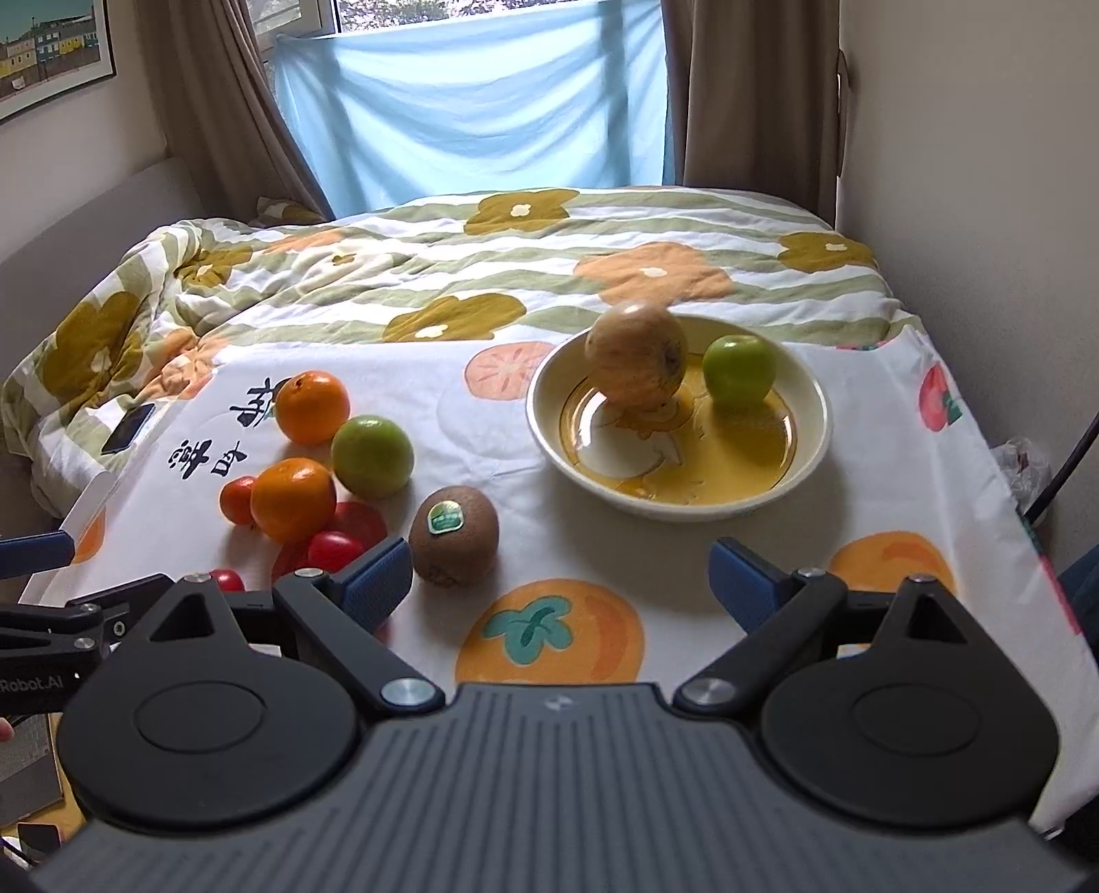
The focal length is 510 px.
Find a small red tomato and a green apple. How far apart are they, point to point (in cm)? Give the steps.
Small red tomato: at (334, 550), depth ≈ 26.5 cm
Green apple: at (371, 450), depth ≈ 30.0 cm
Gap across the image ≈ 5.6 cm
Depth gap = 30.0 − 26.5 = 3.5 cm
Straight-line distance = √(gap across the image² + depth gap²) = √(5.6² + 3.5²) = 6.6 cm
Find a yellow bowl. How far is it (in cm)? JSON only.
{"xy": [562, 370], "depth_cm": 36.9}
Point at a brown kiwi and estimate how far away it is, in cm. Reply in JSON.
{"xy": [455, 544], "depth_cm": 25.1}
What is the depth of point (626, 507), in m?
0.26
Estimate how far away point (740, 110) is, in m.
1.20
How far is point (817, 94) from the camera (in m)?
1.09
